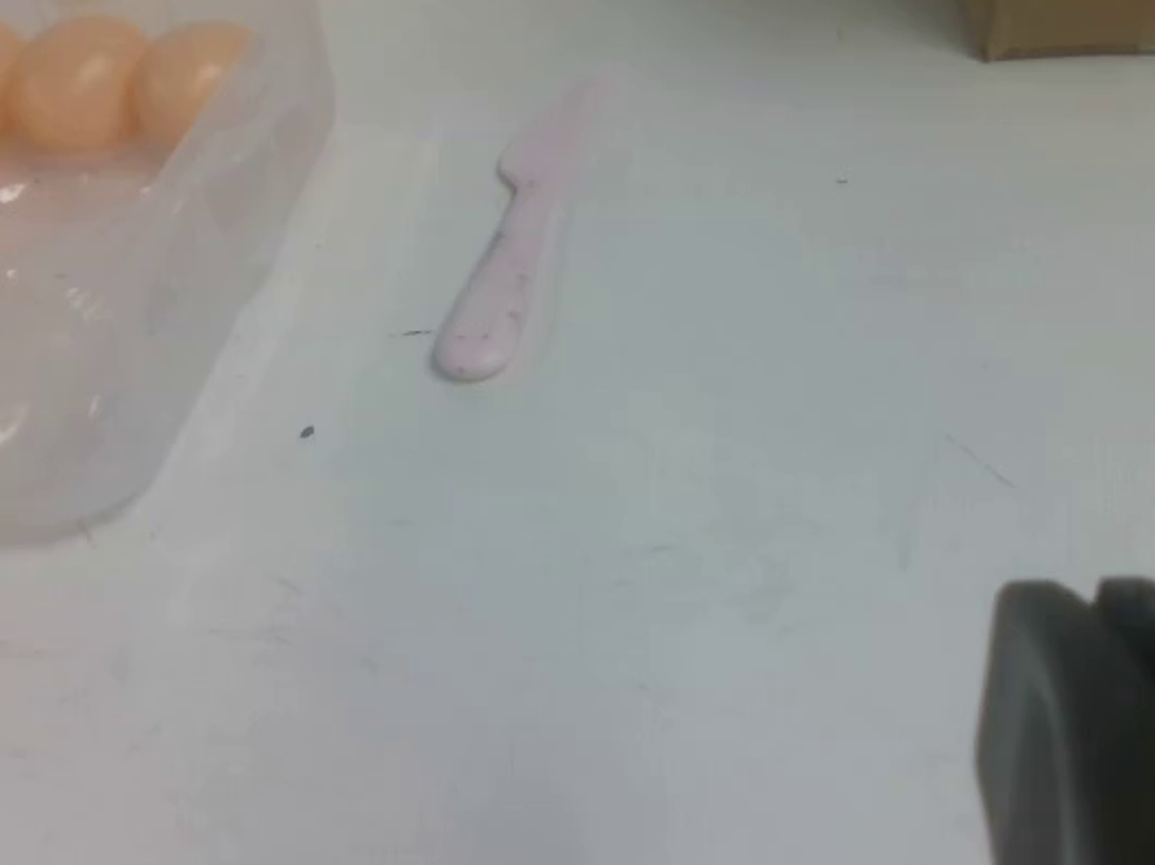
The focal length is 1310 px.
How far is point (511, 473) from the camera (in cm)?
31.7
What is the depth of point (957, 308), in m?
0.35
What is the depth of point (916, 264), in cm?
36.2
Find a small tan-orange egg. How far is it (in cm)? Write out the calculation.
Location: (73, 81)
Endpoints: (66, 151), (84, 17)
Size in pixels = sqrt((84 - 66)^2 + (151 - 17)^2) = 135 px
Real size ≈ 4.5 cm
Distance from the camera = focal length * real size / size in pixels = 1310 * 4.5 / 135 = 43.7 cm
